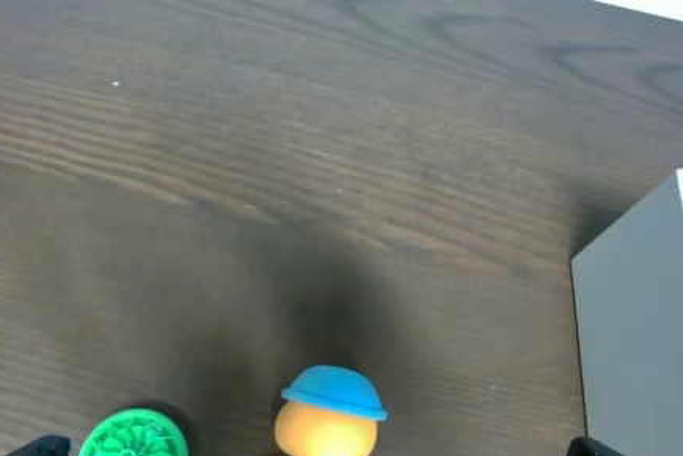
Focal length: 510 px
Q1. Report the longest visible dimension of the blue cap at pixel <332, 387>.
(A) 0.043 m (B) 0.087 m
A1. (A)

